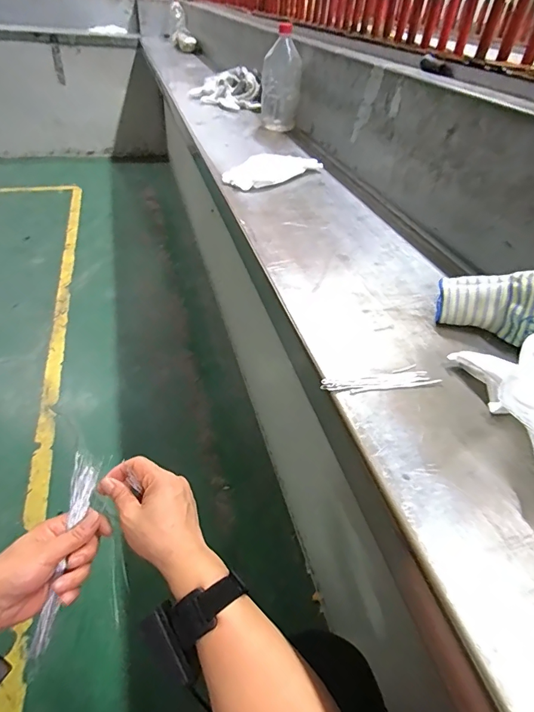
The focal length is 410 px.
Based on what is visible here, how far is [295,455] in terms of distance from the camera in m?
1.029

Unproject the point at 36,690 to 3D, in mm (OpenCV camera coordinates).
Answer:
(-391, 568, 696)

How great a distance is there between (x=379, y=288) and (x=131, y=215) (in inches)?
73.21

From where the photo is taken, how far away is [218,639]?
344 mm

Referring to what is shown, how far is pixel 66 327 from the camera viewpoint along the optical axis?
4.603 feet

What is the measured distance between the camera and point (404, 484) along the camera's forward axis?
300mm

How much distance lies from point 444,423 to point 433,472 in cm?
5.3

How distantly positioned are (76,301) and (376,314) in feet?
4.441

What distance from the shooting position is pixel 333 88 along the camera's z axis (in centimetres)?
82.6

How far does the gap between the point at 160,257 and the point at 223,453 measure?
1.018 metres

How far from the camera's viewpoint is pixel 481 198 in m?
0.512

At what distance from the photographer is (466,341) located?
1.416 ft

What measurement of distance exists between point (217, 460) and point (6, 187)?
2.094 meters

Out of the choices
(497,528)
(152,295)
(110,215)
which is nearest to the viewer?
(497,528)

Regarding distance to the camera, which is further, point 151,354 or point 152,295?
point 152,295

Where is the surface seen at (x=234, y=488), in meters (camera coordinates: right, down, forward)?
(-0.080, 0.325, 1.008)

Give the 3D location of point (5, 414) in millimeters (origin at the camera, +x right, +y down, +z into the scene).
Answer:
(-715, 159, 1119)

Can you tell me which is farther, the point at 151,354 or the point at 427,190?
the point at 151,354

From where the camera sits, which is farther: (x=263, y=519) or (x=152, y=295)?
(x=152, y=295)

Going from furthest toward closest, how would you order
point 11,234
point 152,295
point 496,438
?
point 11,234, point 152,295, point 496,438

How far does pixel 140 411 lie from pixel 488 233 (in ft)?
3.257

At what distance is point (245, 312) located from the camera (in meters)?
1.461

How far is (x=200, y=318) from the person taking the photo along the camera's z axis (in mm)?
1424
